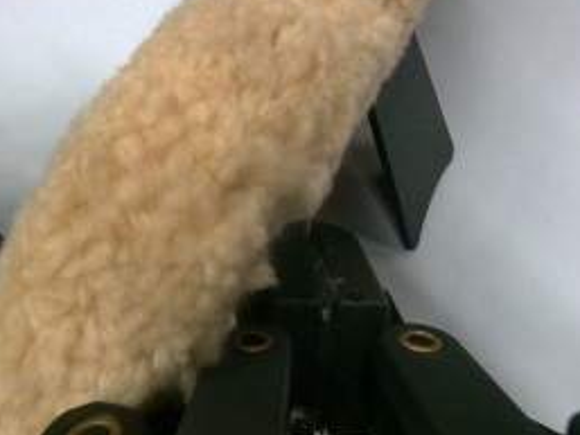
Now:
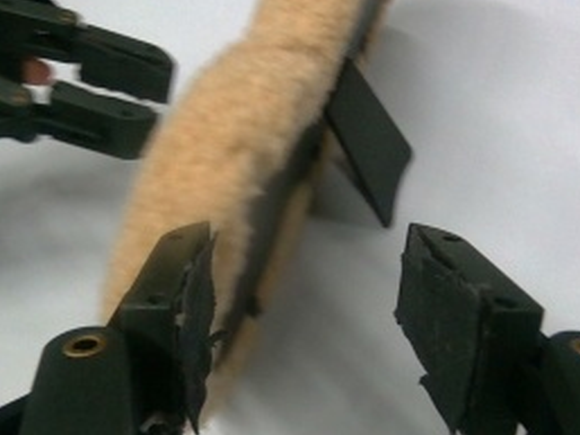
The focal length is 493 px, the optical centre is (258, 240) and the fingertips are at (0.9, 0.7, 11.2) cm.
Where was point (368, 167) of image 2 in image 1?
[402, 174]
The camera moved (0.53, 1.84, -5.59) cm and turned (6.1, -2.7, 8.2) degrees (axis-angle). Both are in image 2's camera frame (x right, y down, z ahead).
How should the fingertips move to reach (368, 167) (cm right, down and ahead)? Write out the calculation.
In image 1: (402, 174)
Lens distortion: small
With the camera's turn undone = (402, 174) rotated by (-6.1, 2.7, -8.2) degrees = (419, 205)
Shift in x = 419 - 368 = 51 px
Pixels from centre = 419 - 258 = 161 px
Depth = (focal length × move right - pixels from centre × move ahead) / shift = (493 × 0.53 - 161 × (-5.59)) / 51 = (261.29 - (-899.99)) / 51 = 1161.28 / 51 = 22.8 cm
Right of the camera = (x - centre x) × depth / focal length = (368 - 258) × 22.8 / 493 = 5.1 cm
Down from the camera = (y - centre y) × depth / focal length = (167 - 240) × 22.8 / 493 = -3.4 cm
Offset = (right, down, depth) - fingertips = (5.1, -3.4, 22.8) - (0.9, 0.7, 11.2) = (4.2, -4.1, 11.6) cm
Between the fingers? no
